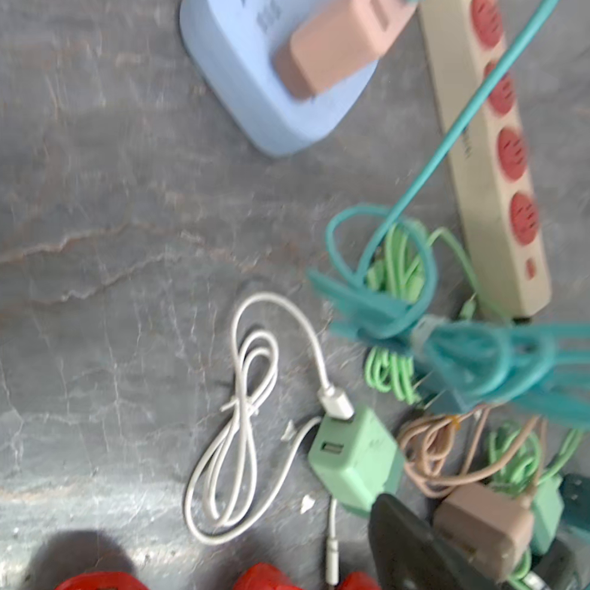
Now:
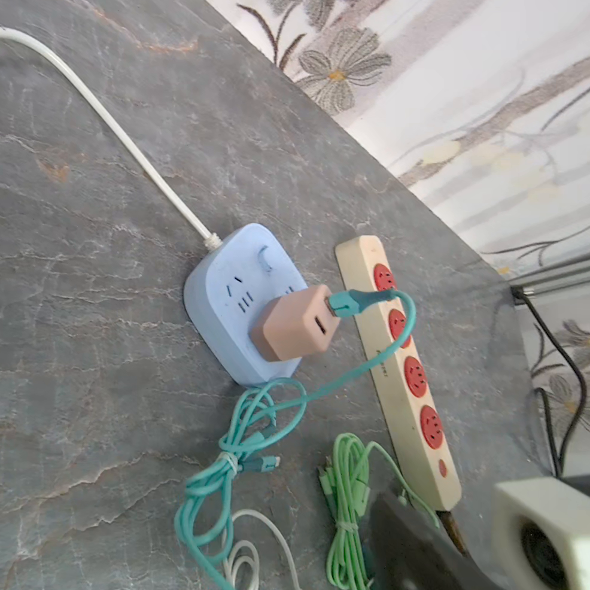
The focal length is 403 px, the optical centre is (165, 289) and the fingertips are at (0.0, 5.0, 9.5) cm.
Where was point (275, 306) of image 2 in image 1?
[312, 13]
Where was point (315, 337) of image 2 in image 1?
[368, 31]
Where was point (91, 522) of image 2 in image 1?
[57, 295]
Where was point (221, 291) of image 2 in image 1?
out of view
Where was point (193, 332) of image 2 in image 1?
[195, 76]
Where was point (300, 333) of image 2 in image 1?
[346, 27]
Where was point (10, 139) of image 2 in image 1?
out of view
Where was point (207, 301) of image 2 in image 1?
[209, 11]
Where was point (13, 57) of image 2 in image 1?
out of view
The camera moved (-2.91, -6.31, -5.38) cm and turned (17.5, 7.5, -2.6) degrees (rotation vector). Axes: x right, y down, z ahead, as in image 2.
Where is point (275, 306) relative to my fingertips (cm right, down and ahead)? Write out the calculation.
Match in image 1: (312, 13)
Lens distortion: small, but non-square pixels can throw off triangulation
Depth ≈ 26.8 cm
Right of the camera = (x - centre x) * depth / focal length = (275 - 165) * 26.8 / 403 = 7.3 cm
Down from the camera = (y - centre y) * depth / focal length = (306 - 289) * 26.8 / 403 = 1.1 cm
From the fingertips = (right, down, depth) - fingertips = (7.3, 1.1, 26.8) - (0.0, 5.0, 9.5) = (7.3, -3.9, 17.3) cm
Between the fingers? no
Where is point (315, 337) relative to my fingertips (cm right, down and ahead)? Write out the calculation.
Match in image 1: (368, 31)
Lens distortion: small, but non-square pixels can throw off triangulation
Depth ≈ 23.6 cm
Right of the camera ≈ 8.8 cm
Down from the camera ≈ 2.6 cm
From the fingertips = (right, down, depth) - fingertips = (8.8, 2.6, 23.6) - (0.0, 5.0, 9.5) = (8.8, -2.4, 14.1) cm
Between the fingers? no
